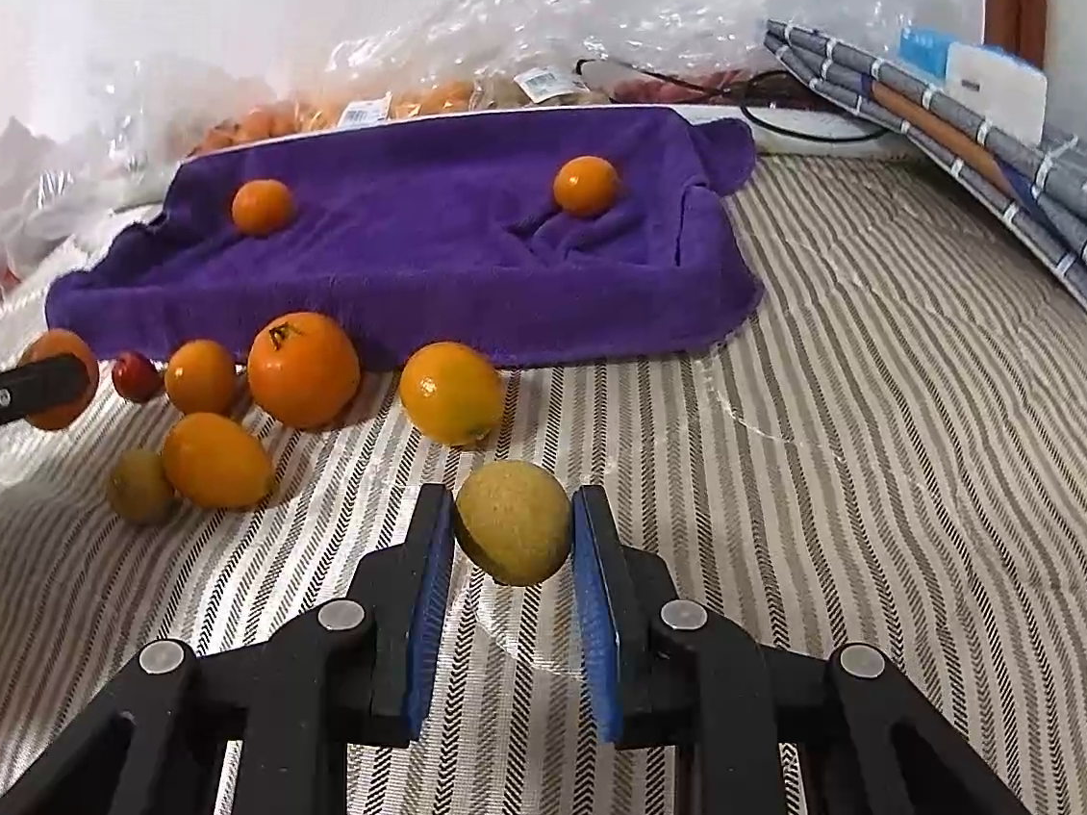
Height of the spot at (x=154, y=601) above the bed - 0.0 cm
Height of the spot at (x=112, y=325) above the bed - 2.0 cm
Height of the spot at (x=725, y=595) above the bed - 0.0 cm
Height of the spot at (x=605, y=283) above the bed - 3.4 cm
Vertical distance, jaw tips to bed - 3.5 cm
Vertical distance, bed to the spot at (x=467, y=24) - 8.6 cm
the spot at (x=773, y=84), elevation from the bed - 4.2 cm
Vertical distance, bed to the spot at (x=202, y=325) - 2.0 cm
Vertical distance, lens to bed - 14.2 cm
